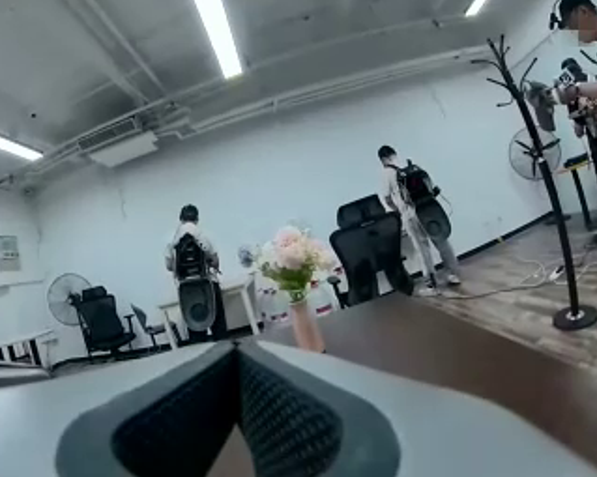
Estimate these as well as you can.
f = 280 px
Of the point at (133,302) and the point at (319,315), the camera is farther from the point at (133,302).
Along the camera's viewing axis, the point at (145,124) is 3.00 meters out.
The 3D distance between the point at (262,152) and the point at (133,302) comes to 2.67 meters.
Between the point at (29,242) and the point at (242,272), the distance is 3.37 meters.
